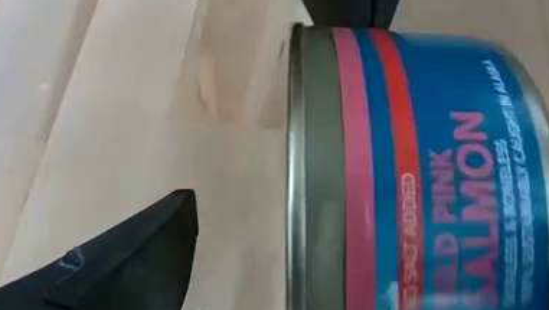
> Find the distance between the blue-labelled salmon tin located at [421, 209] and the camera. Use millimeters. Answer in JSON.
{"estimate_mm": 70}
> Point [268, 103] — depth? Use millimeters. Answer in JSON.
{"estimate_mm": 172}
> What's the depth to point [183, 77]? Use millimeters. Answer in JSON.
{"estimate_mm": 181}
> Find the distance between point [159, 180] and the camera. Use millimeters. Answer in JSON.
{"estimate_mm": 166}
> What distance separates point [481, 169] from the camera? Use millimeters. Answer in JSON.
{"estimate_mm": 71}
